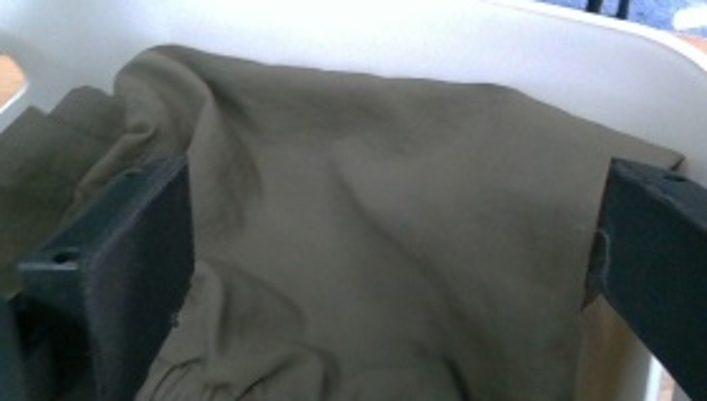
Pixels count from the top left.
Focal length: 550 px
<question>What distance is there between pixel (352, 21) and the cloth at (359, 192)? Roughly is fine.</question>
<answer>67 millimetres.</answer>
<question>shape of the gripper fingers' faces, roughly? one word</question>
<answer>Rectangular</answer>
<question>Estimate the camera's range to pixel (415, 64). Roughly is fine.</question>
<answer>212 millimetres.</answer>
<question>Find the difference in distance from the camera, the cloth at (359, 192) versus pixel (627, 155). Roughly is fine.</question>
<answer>45 millimetres.</answer>
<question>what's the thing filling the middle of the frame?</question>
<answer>It's a piece of wrinkled fabric.</answer>
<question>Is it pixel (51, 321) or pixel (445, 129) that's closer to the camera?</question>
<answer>Pixel (51, 321).</answer>
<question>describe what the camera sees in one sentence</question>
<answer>A rumpled olive-brown cloth lies in a white container, with two dark gripper fingers at the left and right edges.</answer>
